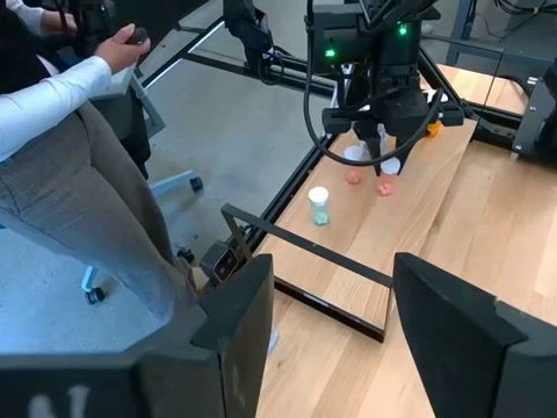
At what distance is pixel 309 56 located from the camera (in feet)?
1.45

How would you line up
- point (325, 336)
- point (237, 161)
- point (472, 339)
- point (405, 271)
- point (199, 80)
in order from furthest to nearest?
point (199, 80) > point (237, 161) > point (325, 336) > point (405, 271) > point (472, 339)

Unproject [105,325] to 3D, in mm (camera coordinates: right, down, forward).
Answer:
(-667, 450, 1487)

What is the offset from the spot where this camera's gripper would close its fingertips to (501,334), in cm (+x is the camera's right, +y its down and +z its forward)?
(1.8, 0.3, -5.0)

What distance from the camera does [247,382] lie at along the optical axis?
0.07m

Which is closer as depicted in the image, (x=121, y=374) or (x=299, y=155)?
(x=121, y=374)

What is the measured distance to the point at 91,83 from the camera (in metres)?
0.67

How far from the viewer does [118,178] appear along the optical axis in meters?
0.95

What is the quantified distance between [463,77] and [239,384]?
2.766 ft

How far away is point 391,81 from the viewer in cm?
44.0

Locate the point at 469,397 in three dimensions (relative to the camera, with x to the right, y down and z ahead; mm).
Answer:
(36, 35, 67)

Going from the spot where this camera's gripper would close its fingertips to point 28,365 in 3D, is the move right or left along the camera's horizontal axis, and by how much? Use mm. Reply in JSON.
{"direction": "left", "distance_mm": 41}

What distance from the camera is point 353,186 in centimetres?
57.6

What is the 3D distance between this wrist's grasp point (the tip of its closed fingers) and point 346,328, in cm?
41.9

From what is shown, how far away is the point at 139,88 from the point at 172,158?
2.513ft

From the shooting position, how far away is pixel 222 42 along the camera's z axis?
264.6 cm

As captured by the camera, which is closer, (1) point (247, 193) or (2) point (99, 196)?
(2) point (99, 196)

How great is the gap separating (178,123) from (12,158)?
1595mm

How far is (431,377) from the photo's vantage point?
8.3 centimetres

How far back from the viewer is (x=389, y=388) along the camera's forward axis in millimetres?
444

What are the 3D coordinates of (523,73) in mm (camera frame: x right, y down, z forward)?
(598, -330, 855)

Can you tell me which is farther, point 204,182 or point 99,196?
point 204,182

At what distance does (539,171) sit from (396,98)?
334mm

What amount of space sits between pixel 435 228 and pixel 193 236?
4.282ft

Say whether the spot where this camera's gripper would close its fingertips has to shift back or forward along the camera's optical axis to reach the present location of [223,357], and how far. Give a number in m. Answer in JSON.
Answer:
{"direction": "back", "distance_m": 0.050}

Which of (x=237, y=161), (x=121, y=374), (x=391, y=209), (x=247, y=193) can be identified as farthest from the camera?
(x=237, y=161)

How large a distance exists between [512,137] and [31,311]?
179.9cm
